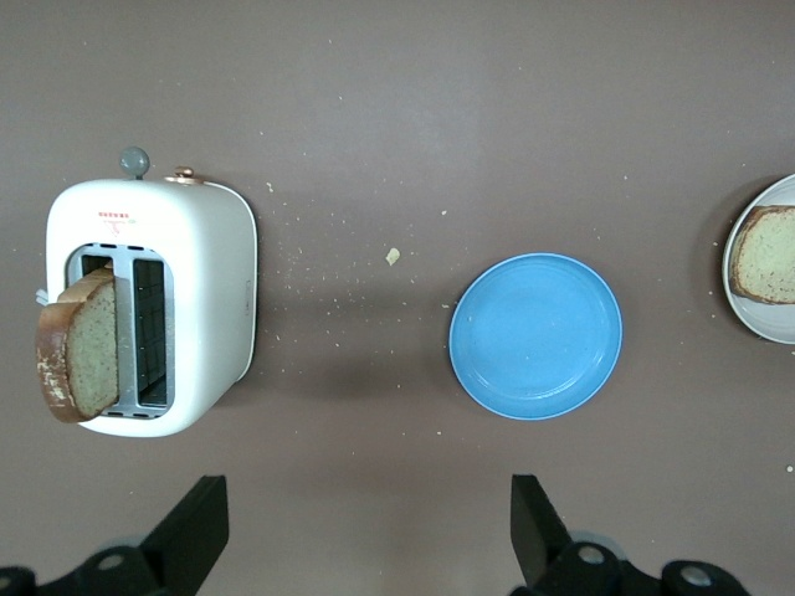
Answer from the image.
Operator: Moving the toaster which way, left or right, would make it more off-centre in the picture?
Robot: left
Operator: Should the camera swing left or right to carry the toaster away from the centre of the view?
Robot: right
